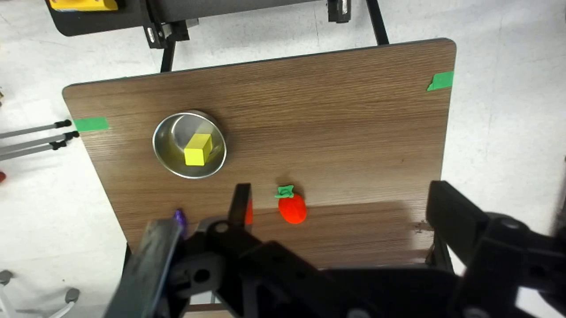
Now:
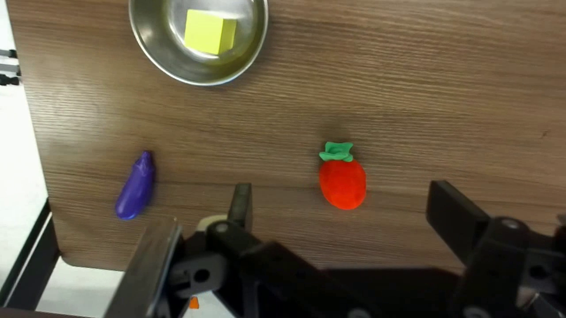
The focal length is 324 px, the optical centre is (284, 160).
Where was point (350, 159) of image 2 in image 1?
[292, 196]
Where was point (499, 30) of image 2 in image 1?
[356, 114]
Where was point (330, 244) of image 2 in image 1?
[298, 240]
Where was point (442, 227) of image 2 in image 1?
on the gripper
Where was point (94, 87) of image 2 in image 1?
[141, 181]
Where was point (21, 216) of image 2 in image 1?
[88, 243]
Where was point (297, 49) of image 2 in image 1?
[248, 142]
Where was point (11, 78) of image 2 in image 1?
[58, 142]
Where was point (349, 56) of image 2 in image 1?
[278, 141]
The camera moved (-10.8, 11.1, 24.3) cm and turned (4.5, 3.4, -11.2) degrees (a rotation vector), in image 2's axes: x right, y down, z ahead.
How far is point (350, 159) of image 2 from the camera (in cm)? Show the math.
Same point in image 1: (292, 196)
Lens distortion: small
With the camera's turn undone = (292, 196) rotated by (-4.5, -3.4, 11.2) degrees = (263, 221)
Disparity in x = 263 - 350 = -87 px
Pixels from centre = 263 - 284 = -21 px
Depth = (focal length * move right - pixels from centre * move ahead) / disparity = (324 * (-10.8) - (-21) * 24.3) / (-87) = (-3499.2 - (-510.3)) / (-87) = -2988.9 / (-87) = 34.4 cm
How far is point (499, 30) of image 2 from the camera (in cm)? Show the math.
Same point in image 1: (356, 114)
Lens distortion: small
With the camera's turn undone = (356, 114) rotated by (-4.5, -3.4, 11.2) degrees = (341, 153)
Disparity in x = 341 - 499 = -158 px
Pixels from centre = 341 - 284 = 57 px
Depth = (focal length * move right - pixels from centre * move ahead) / disparity = (324 * (-10.8) - 57 * 24.3) / (-158) = (-3499.2 - 1385.1) / (-158) = -4884.3 / (-158) = 30.9 cm
